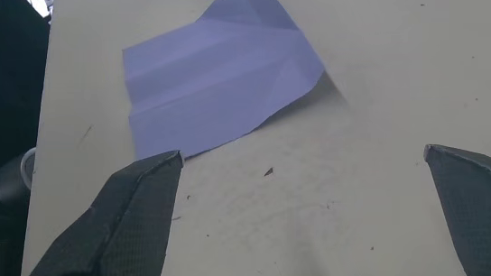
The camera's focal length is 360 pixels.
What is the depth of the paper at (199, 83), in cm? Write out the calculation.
Real span ≈ 13.3 cm
Opposite edges: (132, 131), (290, 19)
Apparent span = √((290 - 132)² + (131 - 19)²) = 194 px
Distance from the camera = focal length × real span / apparent span = 360 × 13.3 / 194 = 24.7 cm
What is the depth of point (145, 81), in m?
0.26
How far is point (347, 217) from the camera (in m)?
0.17
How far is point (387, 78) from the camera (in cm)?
20.8
